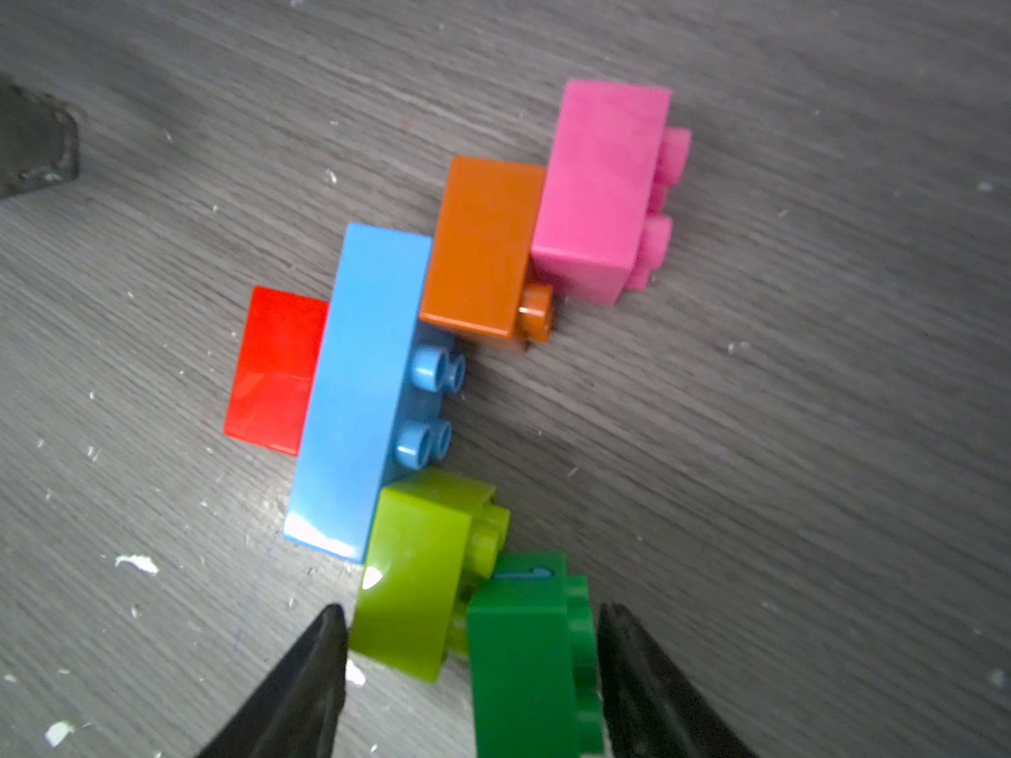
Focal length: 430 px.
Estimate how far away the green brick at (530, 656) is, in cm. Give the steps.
Physical size ≈ 2.3 cm
Endpoints: (471, 661), (595, 651)
Size in the image = √((595 - 471)² + (661 - 651)²) = 124 px
Depth = focal length × physical size / size in the image = 430 × 2.3 / 124 = 8.0 cm
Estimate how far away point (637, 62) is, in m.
0.11
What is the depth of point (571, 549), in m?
0.10
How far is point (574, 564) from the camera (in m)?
0.10
